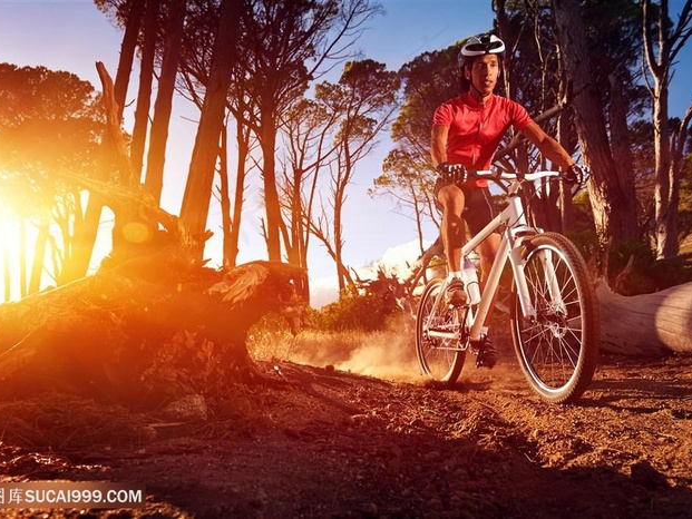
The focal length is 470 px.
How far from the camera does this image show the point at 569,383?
10.4 feet

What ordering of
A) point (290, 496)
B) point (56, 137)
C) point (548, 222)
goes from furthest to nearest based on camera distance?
point (56, 137) → point (548, 222) → point (290, 496)

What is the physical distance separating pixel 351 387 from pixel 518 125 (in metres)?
2.78

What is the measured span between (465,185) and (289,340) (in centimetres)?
649

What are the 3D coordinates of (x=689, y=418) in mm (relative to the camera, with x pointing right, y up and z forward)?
(2019, -935, 2802)

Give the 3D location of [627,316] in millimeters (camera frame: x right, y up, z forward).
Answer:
(3640, -742, 6142)

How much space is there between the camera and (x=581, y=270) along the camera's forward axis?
3040mm

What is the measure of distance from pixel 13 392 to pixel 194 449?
4.76ft

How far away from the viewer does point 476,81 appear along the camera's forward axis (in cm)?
404

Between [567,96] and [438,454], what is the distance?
8.02m

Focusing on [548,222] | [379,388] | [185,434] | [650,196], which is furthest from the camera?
[650,196]

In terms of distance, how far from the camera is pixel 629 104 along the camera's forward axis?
22.2 meters

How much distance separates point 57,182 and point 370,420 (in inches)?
865

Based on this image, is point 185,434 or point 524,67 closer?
point 185,434

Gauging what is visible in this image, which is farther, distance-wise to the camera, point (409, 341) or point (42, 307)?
point (409, 341)

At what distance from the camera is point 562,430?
2.67m

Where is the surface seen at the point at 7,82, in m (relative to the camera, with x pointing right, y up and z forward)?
(-12.78, 6.66, 17.63)

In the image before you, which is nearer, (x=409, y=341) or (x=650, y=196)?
(x=409, y=341)

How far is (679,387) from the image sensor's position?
150 inches

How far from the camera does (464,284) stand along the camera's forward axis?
13.6ft

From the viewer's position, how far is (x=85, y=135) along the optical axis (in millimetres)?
18523

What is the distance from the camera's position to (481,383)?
15.7ft

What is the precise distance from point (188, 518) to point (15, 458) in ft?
3.68
